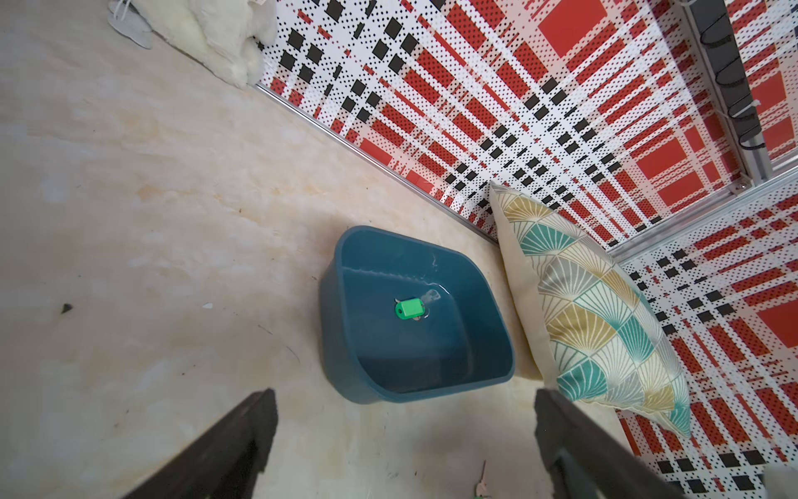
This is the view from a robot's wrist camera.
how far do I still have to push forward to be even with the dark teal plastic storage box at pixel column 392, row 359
16.4 cm

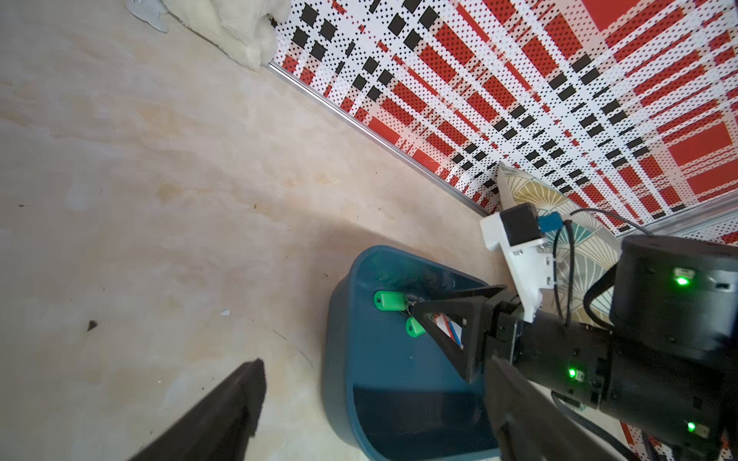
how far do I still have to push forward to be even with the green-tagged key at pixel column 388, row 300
17.3 cm

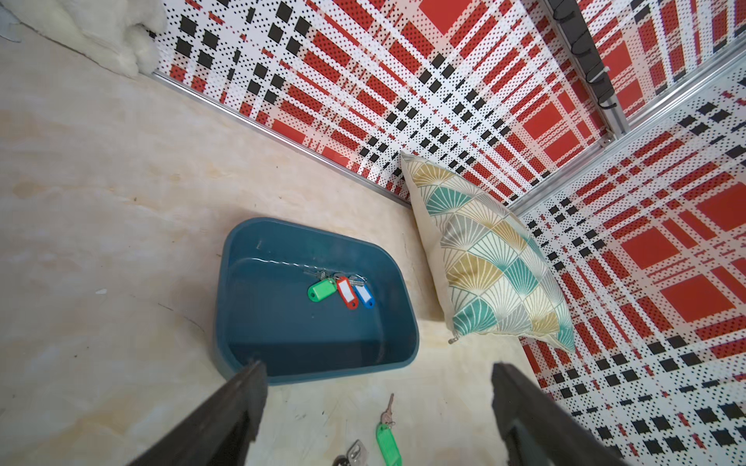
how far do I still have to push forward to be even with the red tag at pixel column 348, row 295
24.8 cm

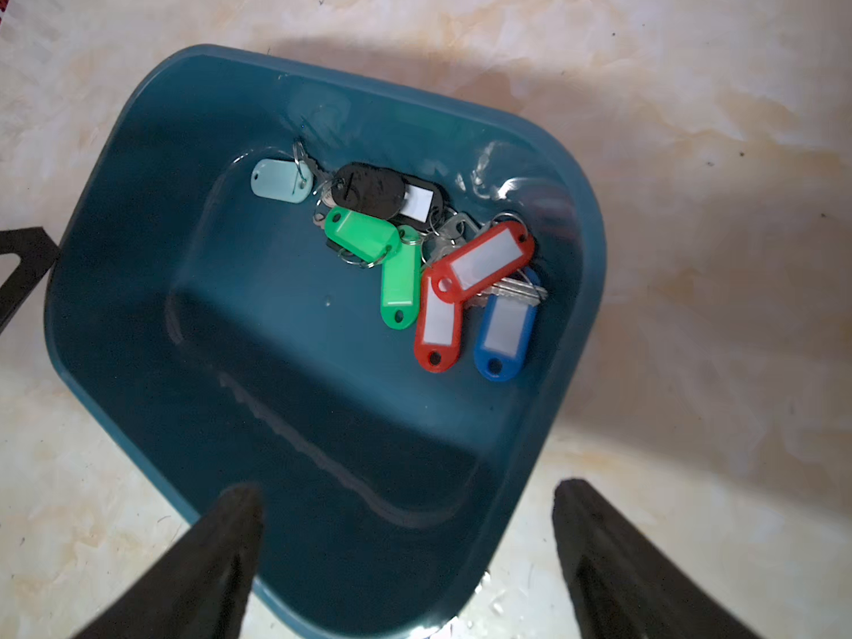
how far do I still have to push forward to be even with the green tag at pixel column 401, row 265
11.2 cm

